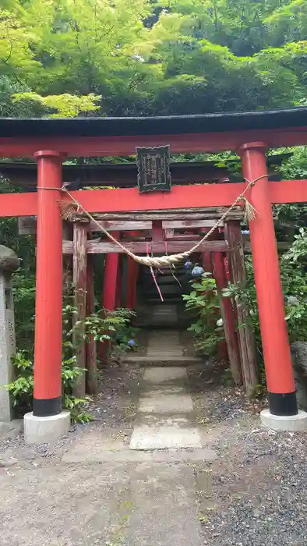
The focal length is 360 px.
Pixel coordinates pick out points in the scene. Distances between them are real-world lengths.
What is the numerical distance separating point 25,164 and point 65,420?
4131 mm

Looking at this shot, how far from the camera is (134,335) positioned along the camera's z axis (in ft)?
32.9

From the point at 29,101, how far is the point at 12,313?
528cm

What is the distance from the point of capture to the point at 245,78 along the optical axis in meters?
11.0

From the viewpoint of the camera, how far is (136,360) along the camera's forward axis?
8000 mm

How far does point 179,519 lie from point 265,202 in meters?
3.54

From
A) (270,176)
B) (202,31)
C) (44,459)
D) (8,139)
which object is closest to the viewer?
(44,459)

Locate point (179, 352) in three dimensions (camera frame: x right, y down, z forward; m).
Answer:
(0.65, 1.96, 8.81)

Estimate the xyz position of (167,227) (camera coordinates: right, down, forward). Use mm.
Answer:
(202, -640, 5000)

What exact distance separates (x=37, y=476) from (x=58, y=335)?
1.59m

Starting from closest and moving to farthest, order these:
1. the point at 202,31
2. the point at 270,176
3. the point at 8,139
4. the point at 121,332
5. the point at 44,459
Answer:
the point at 44,459 → the point at 8,139 → the point at 270,176 → the point at 121,332 → the point at 202,31

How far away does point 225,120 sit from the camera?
170 inches

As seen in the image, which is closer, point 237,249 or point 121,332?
point 237,249

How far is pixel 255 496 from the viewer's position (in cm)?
298

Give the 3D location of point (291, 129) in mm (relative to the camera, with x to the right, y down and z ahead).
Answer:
(1756, -1835, 4547)

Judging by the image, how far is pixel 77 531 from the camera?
105 inches

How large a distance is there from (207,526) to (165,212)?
138 inches

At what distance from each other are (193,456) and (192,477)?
44 centimetres

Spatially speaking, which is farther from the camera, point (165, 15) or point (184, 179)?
point (165, 15)

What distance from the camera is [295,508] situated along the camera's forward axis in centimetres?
282

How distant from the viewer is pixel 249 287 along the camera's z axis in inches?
202

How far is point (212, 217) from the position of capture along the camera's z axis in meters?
4.93
